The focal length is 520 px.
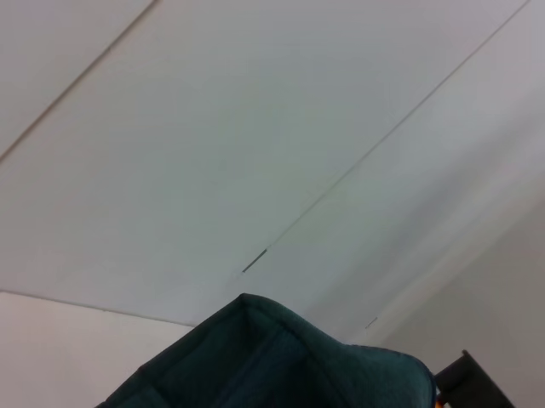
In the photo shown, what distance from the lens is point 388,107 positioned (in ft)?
1.95

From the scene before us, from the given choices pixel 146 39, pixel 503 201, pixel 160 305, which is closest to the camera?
pixel 146 39

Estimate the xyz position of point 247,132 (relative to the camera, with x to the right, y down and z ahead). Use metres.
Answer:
(-0.018, -0.068, 0.473)

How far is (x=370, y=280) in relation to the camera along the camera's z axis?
1059 mm

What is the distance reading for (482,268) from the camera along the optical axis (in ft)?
5.21

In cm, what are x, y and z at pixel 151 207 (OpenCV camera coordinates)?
(-10.5, 0.1, 47.2)

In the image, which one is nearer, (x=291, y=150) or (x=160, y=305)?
(x=291, y=150)

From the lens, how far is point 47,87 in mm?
328

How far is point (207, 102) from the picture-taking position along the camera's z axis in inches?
16.42

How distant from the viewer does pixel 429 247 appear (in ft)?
3.77

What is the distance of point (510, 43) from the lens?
0.66 meters

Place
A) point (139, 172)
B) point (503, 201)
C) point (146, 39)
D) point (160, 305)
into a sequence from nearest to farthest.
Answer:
point (146, 39) < point (139, 172) < point (160, 305) < point (503, 201)

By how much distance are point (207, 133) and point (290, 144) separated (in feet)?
0.38

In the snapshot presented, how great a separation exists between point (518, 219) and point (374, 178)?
102.7cm

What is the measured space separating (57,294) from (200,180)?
0.17 metres

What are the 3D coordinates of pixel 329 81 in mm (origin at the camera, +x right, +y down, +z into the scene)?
(58, -119, 491)

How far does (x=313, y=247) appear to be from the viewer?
0.76 metres

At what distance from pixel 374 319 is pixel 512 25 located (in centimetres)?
86.4

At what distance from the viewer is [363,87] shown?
534 mm

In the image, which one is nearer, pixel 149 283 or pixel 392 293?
pixel 149 283

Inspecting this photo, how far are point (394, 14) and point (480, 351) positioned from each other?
1335mm

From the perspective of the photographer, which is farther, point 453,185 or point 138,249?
point 453,185

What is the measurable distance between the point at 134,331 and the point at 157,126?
0.883 ft
